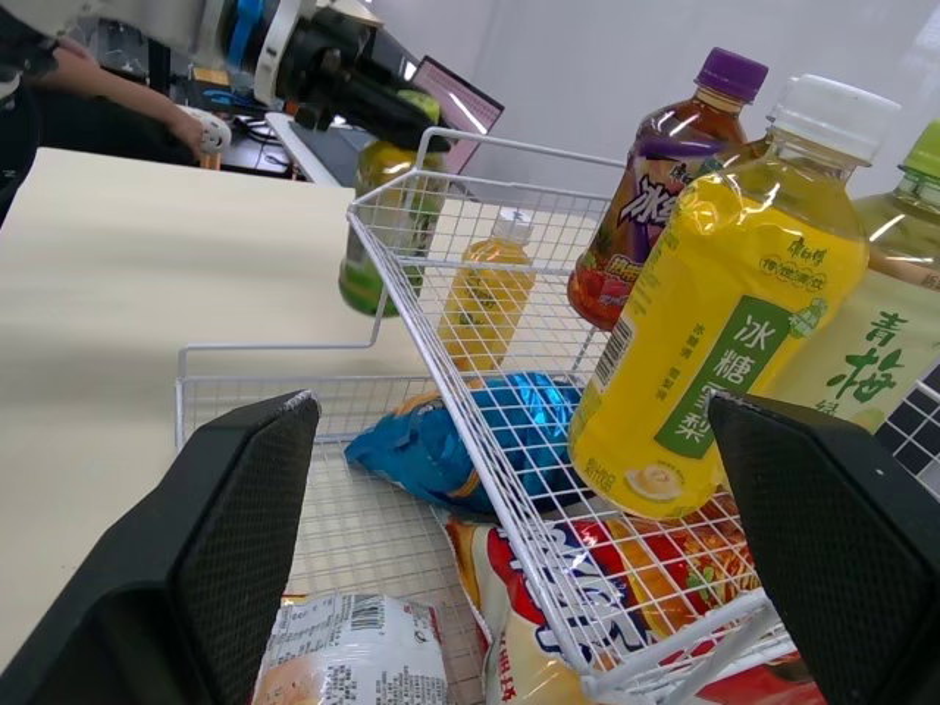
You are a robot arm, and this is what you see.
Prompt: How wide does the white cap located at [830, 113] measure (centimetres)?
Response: 1.8cm

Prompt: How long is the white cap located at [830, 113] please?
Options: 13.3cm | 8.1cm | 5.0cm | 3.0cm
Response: 3.0cm

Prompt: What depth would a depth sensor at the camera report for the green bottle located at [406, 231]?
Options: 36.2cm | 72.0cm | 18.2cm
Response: 36.2cm

